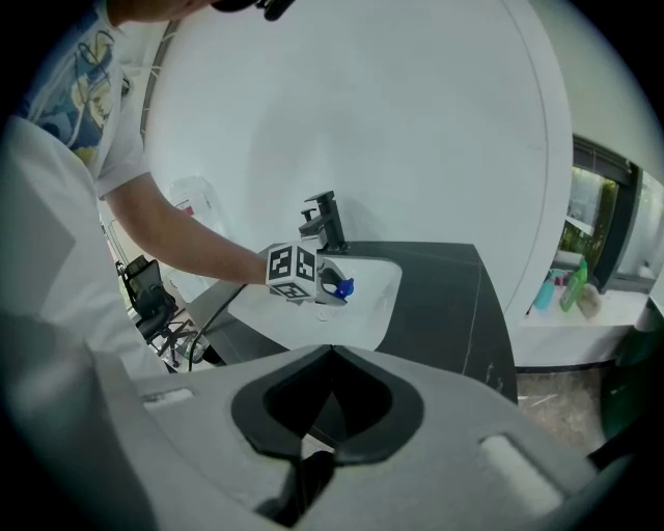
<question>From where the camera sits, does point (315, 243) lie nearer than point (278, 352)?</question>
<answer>no</answer>
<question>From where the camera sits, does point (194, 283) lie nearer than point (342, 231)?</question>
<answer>no</answer>
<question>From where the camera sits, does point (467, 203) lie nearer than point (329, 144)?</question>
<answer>yes</answer>
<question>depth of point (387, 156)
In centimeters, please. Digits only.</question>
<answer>34.6</answer>
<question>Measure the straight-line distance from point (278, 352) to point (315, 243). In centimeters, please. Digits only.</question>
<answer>35.6</answer>
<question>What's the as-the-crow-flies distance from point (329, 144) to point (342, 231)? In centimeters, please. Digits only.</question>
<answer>27.9</answer>
